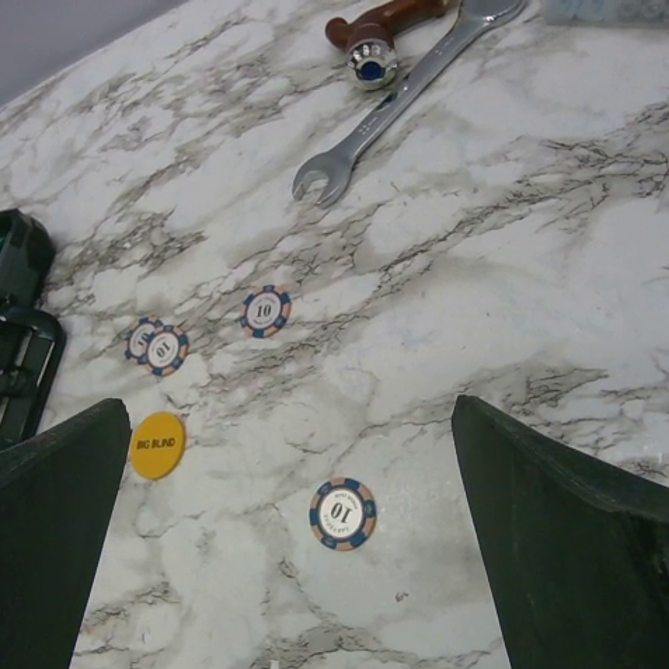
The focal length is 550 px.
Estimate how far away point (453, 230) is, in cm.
34.8
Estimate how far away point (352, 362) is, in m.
0.347
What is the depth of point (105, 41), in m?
0.662
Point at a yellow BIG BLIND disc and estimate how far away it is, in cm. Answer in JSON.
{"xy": [156, 445], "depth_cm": 39.1}
